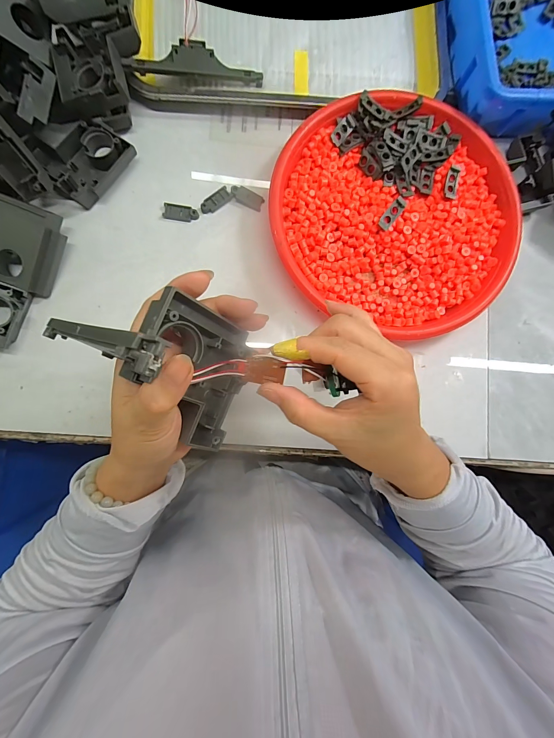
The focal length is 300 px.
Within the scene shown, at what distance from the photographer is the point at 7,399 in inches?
11.54

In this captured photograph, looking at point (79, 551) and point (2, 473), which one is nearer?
point (79, 551)

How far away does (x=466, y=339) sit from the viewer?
33.7cm

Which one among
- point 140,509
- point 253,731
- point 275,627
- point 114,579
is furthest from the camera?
point 114,579

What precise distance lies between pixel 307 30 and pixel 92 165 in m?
0.282

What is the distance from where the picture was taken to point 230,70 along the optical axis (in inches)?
12.72

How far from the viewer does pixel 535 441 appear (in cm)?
32.9

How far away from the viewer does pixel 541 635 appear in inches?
7.61

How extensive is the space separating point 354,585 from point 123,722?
136 mm

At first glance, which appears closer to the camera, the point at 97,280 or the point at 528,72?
the point at 97,280

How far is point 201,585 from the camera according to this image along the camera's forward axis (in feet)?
0.652

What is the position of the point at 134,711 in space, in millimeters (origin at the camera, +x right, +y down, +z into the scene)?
(-67, 162, 144)

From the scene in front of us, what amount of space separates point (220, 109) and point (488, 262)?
13.11 inches

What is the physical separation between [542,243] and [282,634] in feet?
1.497

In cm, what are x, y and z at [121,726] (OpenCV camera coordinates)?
(-7.1, 16.4, 13.9)

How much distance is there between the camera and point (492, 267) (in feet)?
1.040

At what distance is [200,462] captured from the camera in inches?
16.89

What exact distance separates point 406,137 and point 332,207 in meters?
0.117

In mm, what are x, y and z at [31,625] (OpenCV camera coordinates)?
(-180, 188, 222)

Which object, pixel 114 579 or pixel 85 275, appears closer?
pixel 114 579

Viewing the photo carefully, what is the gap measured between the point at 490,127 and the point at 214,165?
309mm

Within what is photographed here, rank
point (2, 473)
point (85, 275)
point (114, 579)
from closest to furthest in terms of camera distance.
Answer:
point (114, 579) < point (85, 275) < point (2, 473)

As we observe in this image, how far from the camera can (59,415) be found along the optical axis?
297 mm
